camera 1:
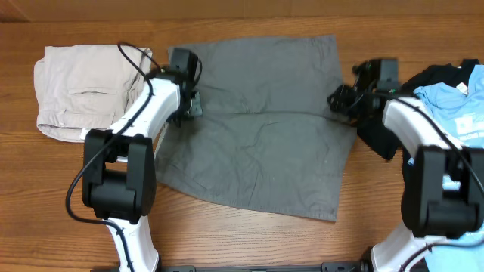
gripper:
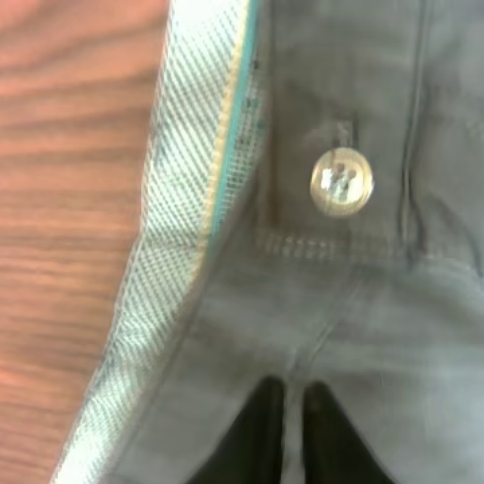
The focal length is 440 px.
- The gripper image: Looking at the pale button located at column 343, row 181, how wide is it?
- 1.7 cm
